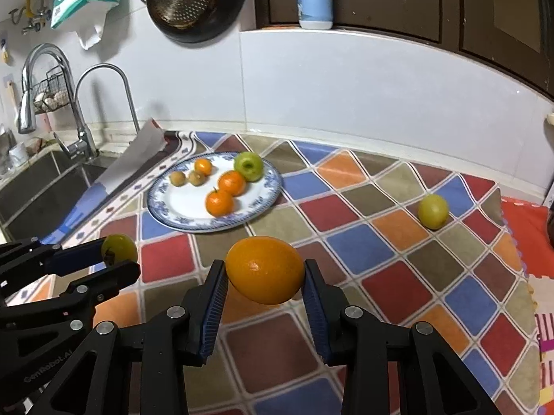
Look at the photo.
With the camera looking straight north, which compass direction, west or east, leads from the round yellow-green fruit at pixel <433, 207> toward the green apple at pixel <248, 164>?
west
From the camera's view, can you rule out the green apple at pixel <248, 164> being to the left of the round yellow-green fruit at pixel <433, 207>?
no
Which direction should the round yellow-green fruit at pixel <433, 207> be pushed, away from the camera or toward the camera, so it ends up the same distance from the lens as the orange at pixel <265, 269>?
toward the camera
